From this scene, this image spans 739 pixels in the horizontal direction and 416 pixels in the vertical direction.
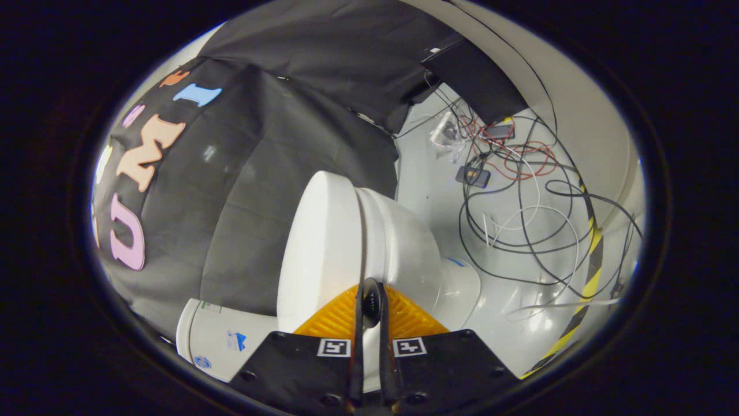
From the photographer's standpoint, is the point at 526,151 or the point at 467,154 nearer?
the point at 526,151

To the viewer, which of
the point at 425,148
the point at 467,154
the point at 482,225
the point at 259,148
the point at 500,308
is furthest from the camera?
the point at 425,148

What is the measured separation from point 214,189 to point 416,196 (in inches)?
31.25

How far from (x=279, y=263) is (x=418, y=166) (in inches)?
28.73

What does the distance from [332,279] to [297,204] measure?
2.053 ft

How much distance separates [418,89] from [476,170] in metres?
0.760

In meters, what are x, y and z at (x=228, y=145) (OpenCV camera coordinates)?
(-0.585, -0.327, 0.546)

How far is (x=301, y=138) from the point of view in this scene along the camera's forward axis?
2.441 ft

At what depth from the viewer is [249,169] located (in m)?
0.605

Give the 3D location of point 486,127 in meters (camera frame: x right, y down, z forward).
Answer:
(0.365, -0.323, 0.464)

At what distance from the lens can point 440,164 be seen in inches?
26.24

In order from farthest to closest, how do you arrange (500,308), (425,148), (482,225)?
(425,148), (482,225), (500,308)

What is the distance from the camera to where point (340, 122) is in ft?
2.827

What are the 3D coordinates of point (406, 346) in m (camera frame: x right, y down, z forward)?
(0.015, 0.066, 0.063)

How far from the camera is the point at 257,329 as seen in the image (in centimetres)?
34.1

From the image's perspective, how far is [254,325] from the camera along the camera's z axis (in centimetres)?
35.3

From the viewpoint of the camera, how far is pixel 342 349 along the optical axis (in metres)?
0.062

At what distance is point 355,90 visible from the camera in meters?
0.798

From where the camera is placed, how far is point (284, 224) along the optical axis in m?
0.660

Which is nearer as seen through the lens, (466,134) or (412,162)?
(466,134)

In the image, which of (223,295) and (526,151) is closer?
(526,151)

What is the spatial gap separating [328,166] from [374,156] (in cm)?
27.3
